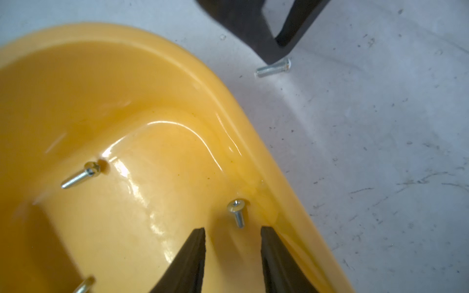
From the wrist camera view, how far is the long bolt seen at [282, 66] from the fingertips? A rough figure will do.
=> Approx. 4 inches
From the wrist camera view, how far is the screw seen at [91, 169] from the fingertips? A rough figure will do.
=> Approx. 4 inches
